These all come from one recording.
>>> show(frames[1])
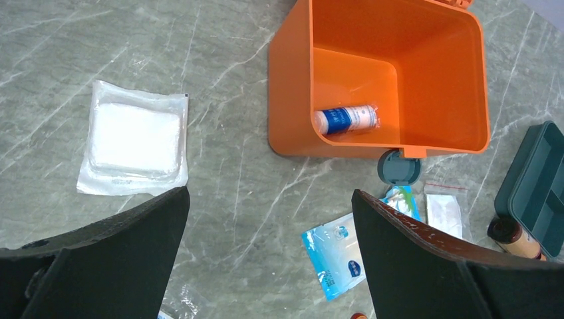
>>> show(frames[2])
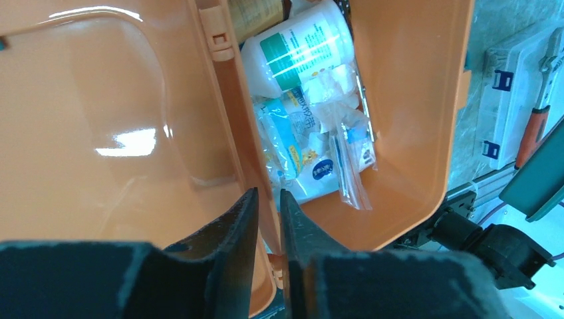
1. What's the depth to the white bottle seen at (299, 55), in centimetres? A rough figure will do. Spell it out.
Nineteen centimetres.
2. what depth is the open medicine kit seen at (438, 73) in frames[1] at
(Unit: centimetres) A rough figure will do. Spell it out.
Thirty-six centimetres.
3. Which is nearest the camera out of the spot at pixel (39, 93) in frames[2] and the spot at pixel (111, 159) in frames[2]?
The spot at pixel (39, 93) in frames[2].
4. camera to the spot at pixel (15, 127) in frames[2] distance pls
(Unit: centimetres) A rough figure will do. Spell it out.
Thirteen centimetres.
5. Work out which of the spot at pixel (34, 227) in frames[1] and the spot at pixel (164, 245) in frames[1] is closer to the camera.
The spot at pixel (164, 245) in frames[1].
